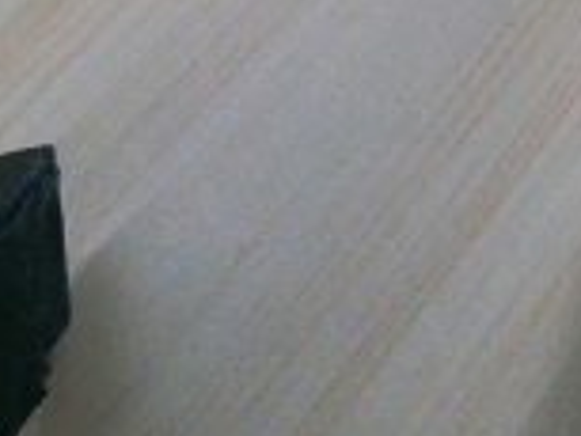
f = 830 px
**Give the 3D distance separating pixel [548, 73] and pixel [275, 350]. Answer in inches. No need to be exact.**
2 inches

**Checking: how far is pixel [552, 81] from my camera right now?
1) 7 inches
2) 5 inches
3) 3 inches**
2

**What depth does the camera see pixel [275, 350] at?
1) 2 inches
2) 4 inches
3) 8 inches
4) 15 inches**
2

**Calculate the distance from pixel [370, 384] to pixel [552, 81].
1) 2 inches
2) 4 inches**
1

